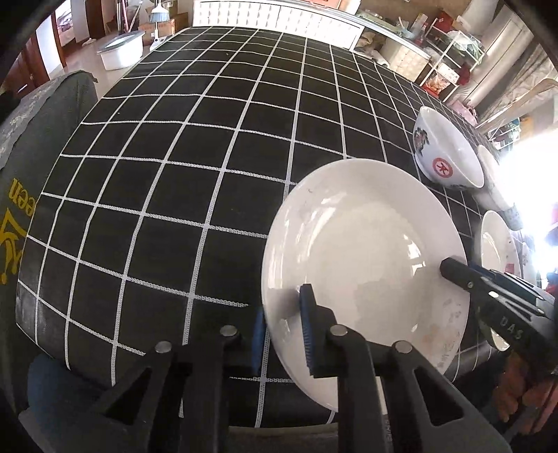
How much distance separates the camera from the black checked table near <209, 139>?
about 6.1 inches
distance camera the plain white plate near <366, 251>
about 5.6 inches
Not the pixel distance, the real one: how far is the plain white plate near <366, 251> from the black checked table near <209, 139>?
about 5.9 inches
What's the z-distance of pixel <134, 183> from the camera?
about 5.1 inches
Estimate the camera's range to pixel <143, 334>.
about 3.9 inches
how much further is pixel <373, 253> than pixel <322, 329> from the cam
about 2.5 inches
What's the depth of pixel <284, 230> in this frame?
about 4.5 inches
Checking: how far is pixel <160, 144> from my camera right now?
about 5.7 inches
